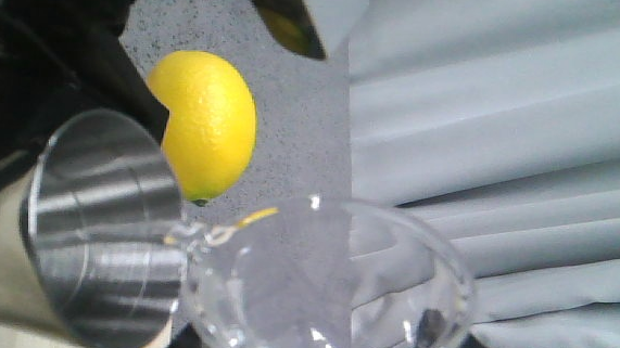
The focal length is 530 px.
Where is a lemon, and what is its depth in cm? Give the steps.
Location: (209, 142)
Edge pixels: (191, 51), (222, 191)
Size in the image = √((222 - 191)² + (191 - 51)²) = 143 px
Physical size ≈ 7.9 cm
Distance from the camera = focal length × physical size / size in the image = 530 × 7.9 / 143 = 29.3 cm
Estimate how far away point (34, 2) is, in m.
0.126
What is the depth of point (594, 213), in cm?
54.8
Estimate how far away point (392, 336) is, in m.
0.124
